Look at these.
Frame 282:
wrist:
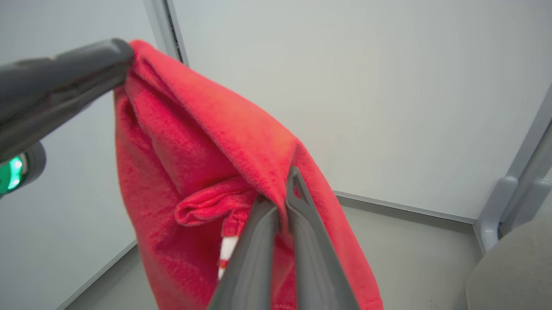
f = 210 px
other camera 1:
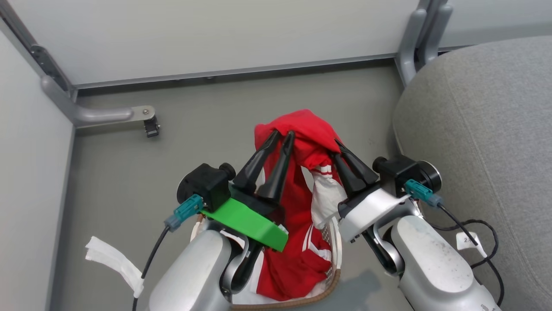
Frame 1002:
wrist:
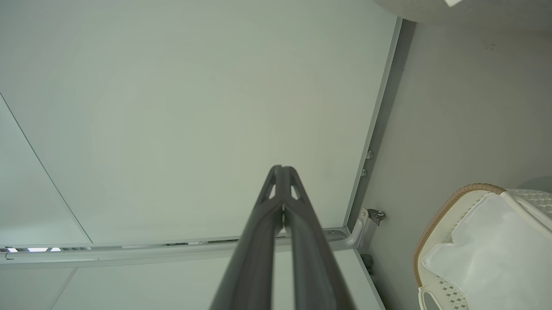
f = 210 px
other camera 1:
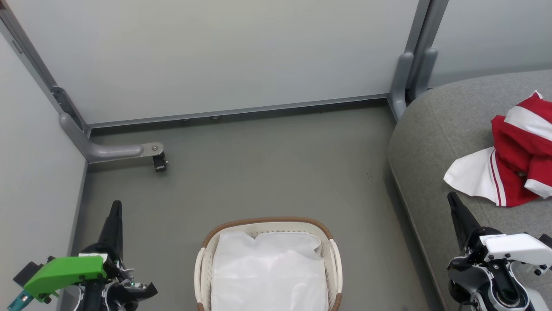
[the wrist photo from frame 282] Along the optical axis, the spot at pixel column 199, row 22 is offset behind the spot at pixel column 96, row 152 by 12 cm.
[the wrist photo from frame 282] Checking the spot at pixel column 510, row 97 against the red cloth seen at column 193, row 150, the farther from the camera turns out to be the spot at pixel column 510, row 97.
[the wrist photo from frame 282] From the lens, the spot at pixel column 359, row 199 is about 71 cm away.
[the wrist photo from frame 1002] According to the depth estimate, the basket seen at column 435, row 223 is 41 cm from the camera.
